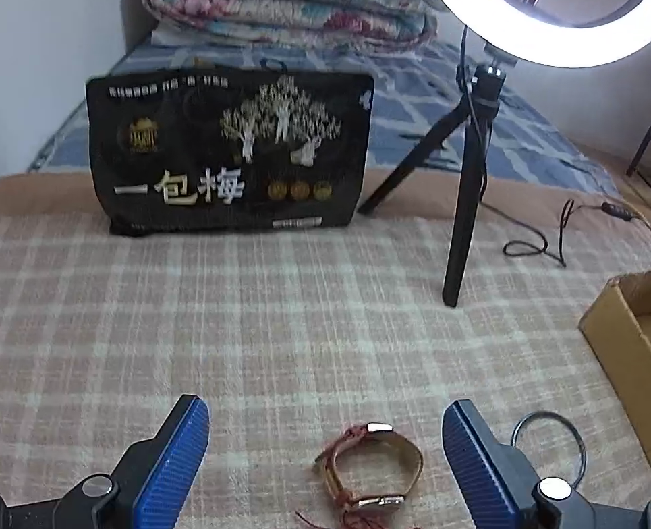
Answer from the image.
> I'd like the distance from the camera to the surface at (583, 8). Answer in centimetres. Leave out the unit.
23
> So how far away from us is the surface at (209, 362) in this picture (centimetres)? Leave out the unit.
27
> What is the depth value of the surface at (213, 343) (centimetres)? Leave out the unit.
28
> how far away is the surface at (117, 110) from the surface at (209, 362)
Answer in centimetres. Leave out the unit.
21
